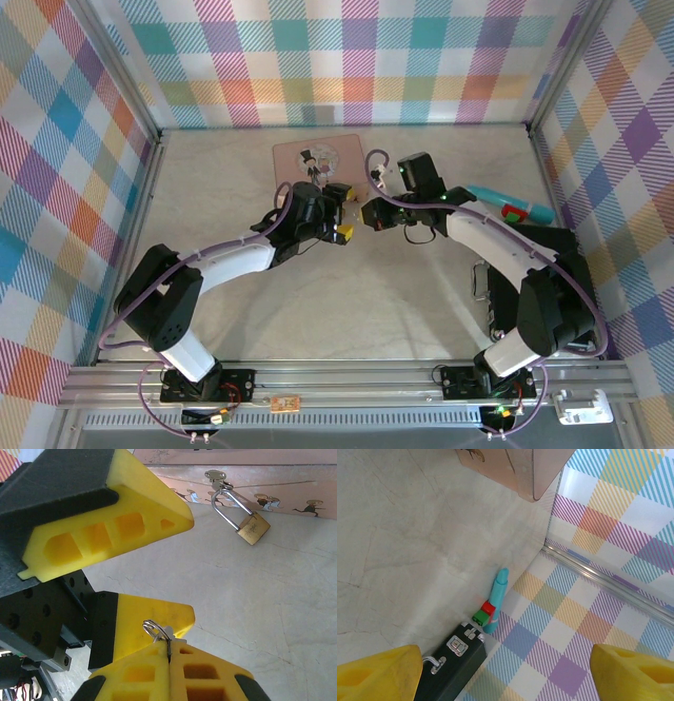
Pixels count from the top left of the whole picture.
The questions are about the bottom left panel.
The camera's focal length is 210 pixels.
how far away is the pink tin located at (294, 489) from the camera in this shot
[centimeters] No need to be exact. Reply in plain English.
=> Seen from the camera, the pink tin located at (294, 489) lies at a depth of 18 centimeters.
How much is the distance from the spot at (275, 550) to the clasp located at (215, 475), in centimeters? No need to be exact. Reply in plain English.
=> In the real scene, the spot at (275, 550) and the clasp located at (215, 475) are separated by 11 centimeters, point to point.
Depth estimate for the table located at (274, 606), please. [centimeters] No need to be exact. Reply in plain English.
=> The table located at (274, 606) is at a depth of 22 centimeters.
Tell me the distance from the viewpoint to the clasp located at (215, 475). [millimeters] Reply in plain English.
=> The distance from the camera to the clasp located at (215, 475) is 201 millimeters.
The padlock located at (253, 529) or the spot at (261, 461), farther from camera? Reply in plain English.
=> As for the padlock located at (253, 529) and the spot at (261, 461), the farther away is the padlock located at (253, 529).
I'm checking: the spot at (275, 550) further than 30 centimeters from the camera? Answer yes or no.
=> No
